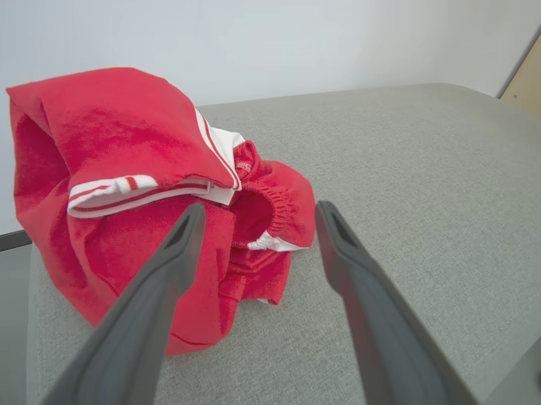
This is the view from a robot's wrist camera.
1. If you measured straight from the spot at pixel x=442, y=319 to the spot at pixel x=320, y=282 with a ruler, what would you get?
Roughly 95 millimeters
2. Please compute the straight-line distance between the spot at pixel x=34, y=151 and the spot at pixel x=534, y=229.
Roughly 448 millimeters
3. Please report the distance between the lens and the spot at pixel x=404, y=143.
Roughly 423 millimeters
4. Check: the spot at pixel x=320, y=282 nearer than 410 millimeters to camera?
Yep
